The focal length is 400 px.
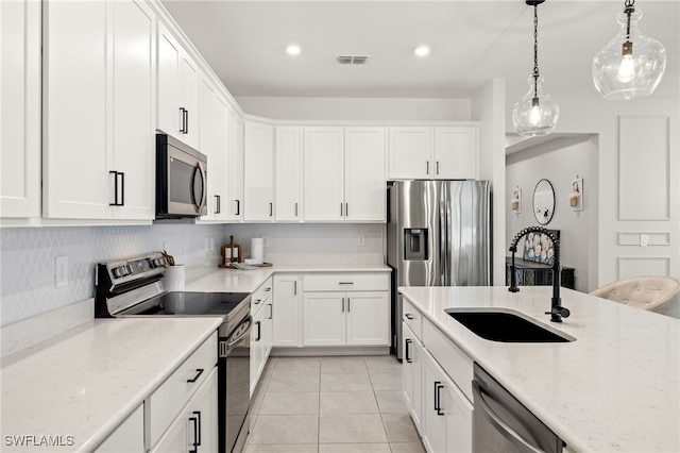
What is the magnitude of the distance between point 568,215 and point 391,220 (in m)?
3.04

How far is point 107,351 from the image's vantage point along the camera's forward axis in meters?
1.43

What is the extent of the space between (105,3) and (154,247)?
61.2 inches

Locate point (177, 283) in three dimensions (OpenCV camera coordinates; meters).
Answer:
(-1.08, 0.38, 2.65)

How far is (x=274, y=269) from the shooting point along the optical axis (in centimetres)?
405

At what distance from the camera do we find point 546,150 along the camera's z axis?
6.20m

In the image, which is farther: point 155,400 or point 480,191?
point 480,191

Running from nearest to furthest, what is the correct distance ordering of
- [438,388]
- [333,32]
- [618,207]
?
[438,388] < [333,32] < [618,207]

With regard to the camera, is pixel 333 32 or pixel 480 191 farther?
pixel 480 191

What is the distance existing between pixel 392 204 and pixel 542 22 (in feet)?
6.55

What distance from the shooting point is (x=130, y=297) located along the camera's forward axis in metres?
2.13

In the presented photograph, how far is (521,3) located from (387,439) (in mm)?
2964

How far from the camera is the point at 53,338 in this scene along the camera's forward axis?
62.2 inches

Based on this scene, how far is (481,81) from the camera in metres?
4.08

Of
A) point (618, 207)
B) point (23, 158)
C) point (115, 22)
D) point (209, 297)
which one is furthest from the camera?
point (618, 207)

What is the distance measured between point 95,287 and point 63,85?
106cm

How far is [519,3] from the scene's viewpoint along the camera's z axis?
261 cm

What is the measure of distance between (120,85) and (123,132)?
0.18 meters

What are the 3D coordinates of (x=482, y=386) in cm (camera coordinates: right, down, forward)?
(50, 56, 139)

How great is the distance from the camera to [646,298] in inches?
124

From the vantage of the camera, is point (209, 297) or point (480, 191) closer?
point (209, 297)

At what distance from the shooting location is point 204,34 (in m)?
3.05

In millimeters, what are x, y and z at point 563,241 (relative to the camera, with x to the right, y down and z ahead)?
(3250, 224, 5750)
